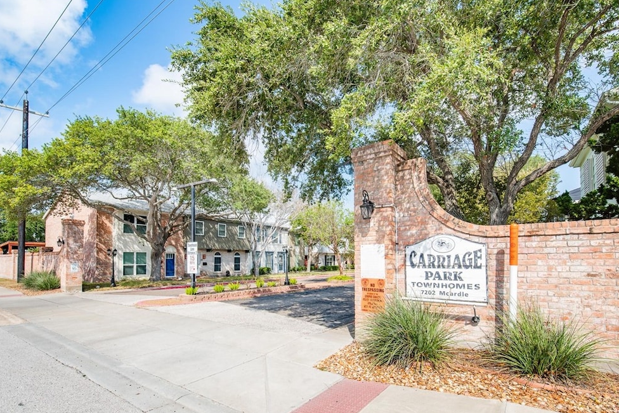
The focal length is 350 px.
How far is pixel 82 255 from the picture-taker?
63.3 feet

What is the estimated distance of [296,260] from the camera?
43.0 meters

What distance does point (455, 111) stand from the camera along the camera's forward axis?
26.2 ft

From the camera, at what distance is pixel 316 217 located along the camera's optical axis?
30347 millimetres

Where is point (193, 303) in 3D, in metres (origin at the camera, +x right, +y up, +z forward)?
(-4.56, -3.83, 13.96)

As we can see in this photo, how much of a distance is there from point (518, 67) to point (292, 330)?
27.1 feet

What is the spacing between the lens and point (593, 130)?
24.1 feet

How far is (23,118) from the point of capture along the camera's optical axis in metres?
21.5

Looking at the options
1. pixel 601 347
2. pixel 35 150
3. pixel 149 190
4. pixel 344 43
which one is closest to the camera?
pixel 601 347

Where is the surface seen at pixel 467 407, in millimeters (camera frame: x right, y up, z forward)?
(1920, -2441, 4264)

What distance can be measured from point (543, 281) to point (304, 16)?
6957mm

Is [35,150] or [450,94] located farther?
[35,150]

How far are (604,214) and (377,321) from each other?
8492 mm

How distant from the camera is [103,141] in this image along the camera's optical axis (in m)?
19.2

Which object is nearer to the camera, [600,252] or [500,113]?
[600,252]

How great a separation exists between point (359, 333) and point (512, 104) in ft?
21.7

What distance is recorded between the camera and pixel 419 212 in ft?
22.4

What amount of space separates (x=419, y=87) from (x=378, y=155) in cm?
145

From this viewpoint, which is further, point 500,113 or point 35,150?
point 35,150

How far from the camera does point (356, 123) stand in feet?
23.9

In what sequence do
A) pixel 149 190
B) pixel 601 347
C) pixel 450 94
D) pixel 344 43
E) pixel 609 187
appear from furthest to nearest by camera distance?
pixel 149 190 > pixel 609 187 > pixel 344 43 > pixel 450 94 > pixel 601 347

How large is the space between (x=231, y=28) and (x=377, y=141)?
5.02 meters

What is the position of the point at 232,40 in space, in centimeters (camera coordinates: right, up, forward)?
(-196, 422, 909)
